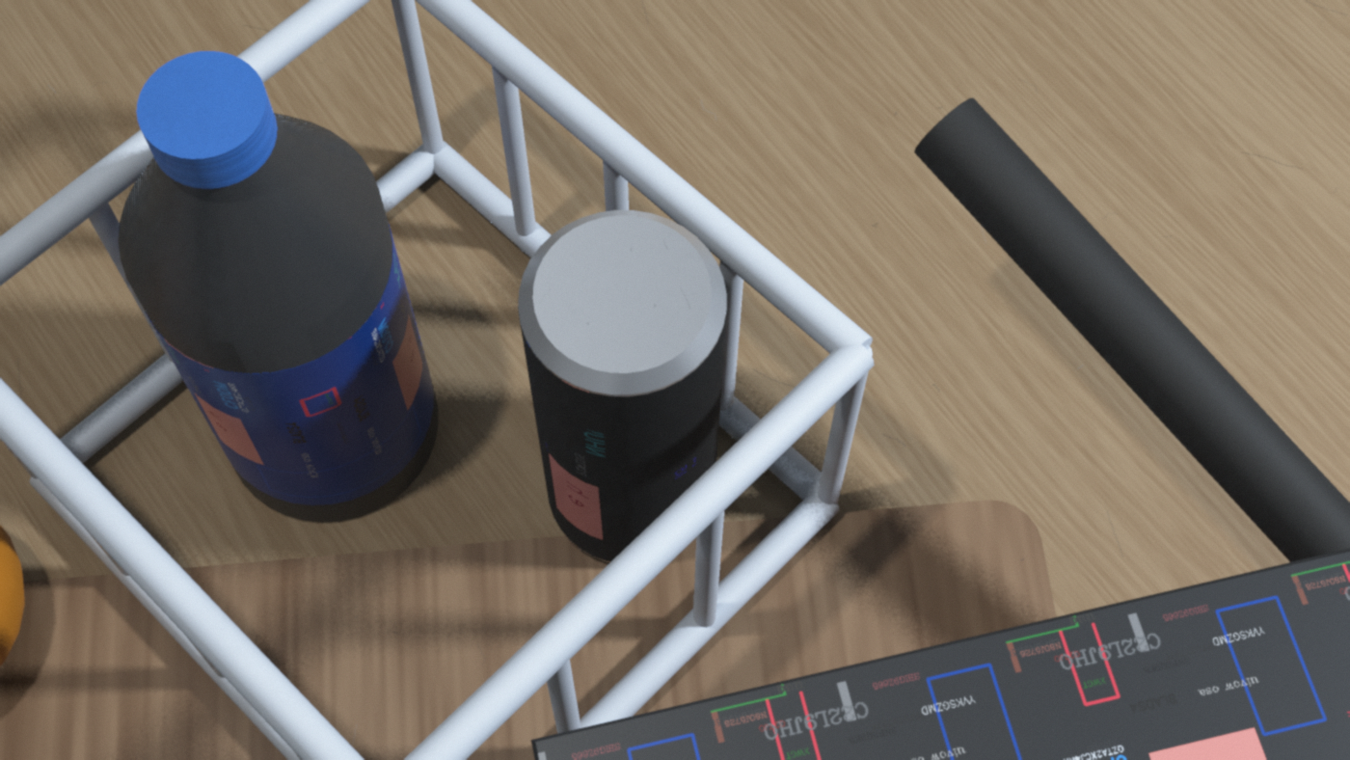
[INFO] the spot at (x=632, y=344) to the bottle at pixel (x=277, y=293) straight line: 8.9 centimetres
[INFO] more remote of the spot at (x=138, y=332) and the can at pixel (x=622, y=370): the spot at (x=138, y=332)
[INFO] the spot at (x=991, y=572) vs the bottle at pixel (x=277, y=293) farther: the spot at (x=991, y=572)
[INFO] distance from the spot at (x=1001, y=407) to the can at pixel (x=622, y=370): 18.8 centimetres
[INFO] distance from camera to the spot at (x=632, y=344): 45.0 centimetres
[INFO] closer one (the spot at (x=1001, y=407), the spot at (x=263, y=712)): the spot at (x=263, y=712)
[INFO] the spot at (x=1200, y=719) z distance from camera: 32.6 centimetres
